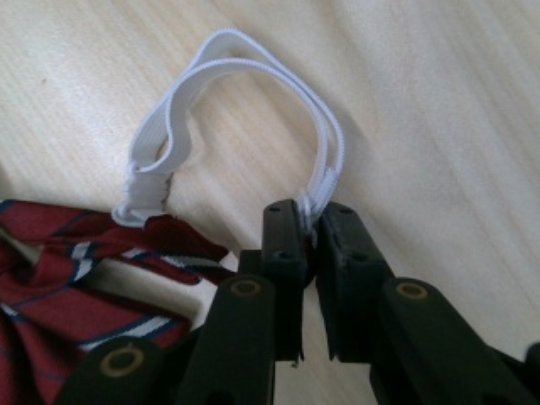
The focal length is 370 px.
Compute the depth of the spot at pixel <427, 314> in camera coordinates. about 0.062 m
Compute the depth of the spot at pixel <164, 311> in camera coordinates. about 0.117 m
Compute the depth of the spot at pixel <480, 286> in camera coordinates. about 0.115 m
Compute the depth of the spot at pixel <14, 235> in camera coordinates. about 0.115 m
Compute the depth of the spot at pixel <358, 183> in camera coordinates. about 0.115 m
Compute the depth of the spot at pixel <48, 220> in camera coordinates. about 0.112 m
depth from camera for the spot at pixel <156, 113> about 0.112 m
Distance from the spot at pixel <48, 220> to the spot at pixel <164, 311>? about 0.046 m
